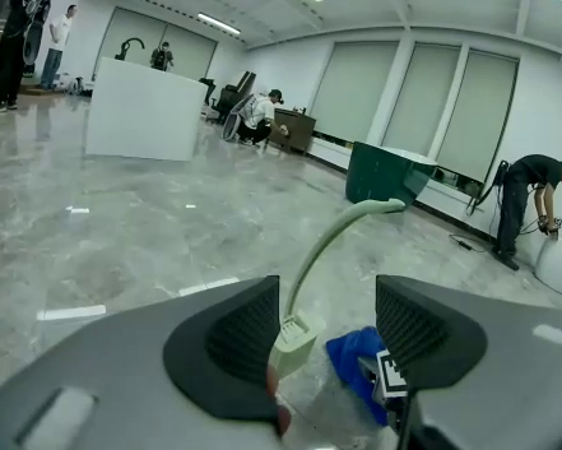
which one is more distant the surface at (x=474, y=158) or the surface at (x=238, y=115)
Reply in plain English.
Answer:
Measured from the camera, the farther of the surface at (x=474, y=158) and the surface at (x=238, y=115) is the surface at (x=238, y=115).
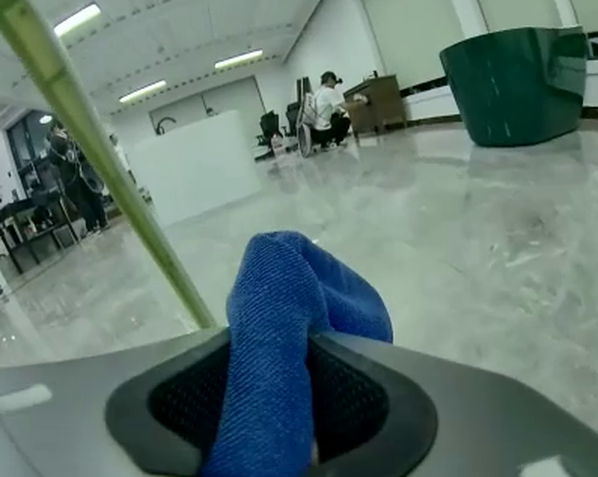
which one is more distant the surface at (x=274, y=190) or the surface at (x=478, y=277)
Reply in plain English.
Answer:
Measured from the camera, the farther of the surface at (x=274, y=190) and the surface at (x=478, y=277) is the surface at (x=274, y=190).
